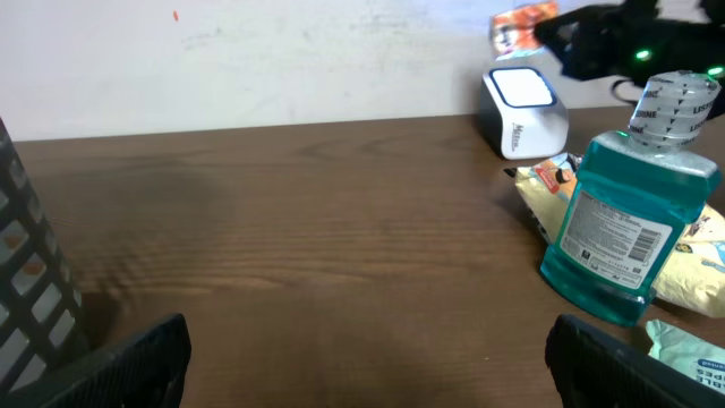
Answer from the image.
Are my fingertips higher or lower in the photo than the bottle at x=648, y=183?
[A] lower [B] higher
A
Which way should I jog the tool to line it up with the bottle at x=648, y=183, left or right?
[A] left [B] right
B
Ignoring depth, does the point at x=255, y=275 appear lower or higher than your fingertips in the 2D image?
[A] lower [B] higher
B
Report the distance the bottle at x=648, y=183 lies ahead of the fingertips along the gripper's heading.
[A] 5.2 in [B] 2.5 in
A
